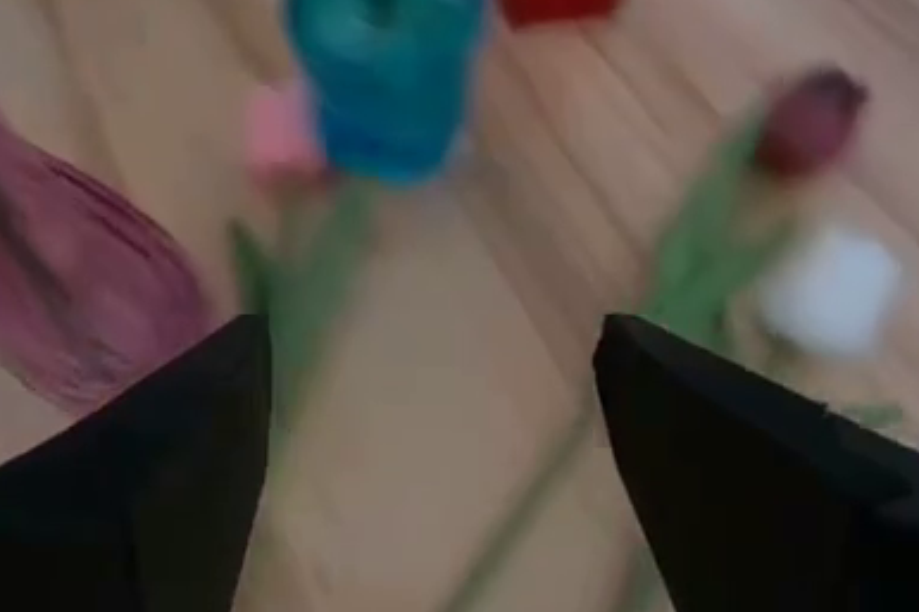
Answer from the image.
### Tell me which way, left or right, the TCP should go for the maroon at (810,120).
Right

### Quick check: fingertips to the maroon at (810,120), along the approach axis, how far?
Around 17 centimeters

